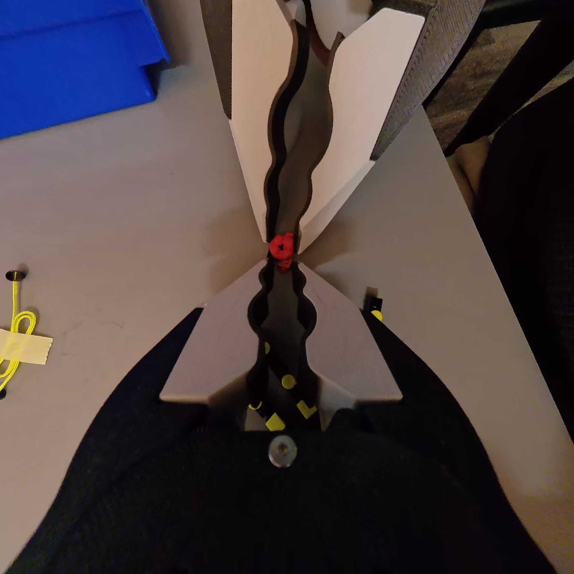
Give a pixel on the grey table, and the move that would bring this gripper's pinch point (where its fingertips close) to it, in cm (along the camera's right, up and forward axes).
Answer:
(124, 201), offset (-10.4, 4.0, 0.1)

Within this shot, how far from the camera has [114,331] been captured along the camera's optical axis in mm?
144

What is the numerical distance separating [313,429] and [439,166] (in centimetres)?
19.5

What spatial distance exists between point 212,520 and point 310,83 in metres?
0.228

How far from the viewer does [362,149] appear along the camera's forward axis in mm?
97

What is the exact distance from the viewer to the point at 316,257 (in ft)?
0.517

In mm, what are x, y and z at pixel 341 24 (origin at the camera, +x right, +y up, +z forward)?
(21, 101, 93)

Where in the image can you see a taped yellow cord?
(18, 335)

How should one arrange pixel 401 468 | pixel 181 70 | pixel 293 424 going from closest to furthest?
pixel 401 468
pixel 293 424
pixel 181 70

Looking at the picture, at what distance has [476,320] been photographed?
0.159m

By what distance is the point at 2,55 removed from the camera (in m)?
0.113

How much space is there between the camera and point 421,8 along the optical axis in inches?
2.85

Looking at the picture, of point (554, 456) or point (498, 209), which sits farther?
point (498, 209)

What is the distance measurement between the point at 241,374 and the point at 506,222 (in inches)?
8.49

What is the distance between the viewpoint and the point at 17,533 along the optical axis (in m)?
0.129

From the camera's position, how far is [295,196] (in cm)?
16.1

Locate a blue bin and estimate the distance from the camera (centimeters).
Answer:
[71,62], 12.5 centimeters

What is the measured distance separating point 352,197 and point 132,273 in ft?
0.492

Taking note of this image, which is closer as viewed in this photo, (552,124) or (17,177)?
(17,177)

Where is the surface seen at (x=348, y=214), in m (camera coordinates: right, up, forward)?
(0.042, 0.049, 0.162)
